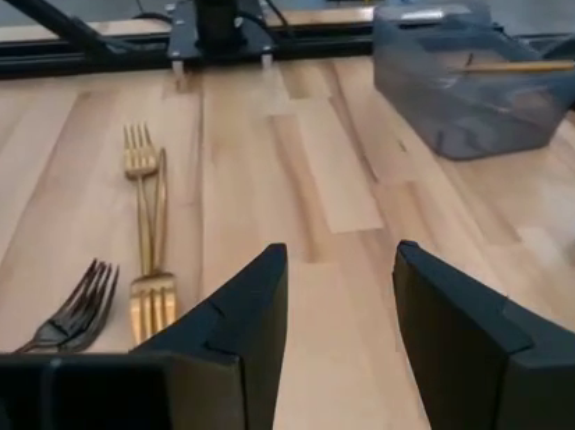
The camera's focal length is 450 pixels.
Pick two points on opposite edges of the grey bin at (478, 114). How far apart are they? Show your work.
Real span ≈ 19.8 cm
Edges: (373, 43), (557, 126)
Span in pixels = √((557 - 373)² + (126 - 43)²) = 202 px
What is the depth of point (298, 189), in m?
0.37
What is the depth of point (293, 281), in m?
0.30
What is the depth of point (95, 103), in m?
0.48
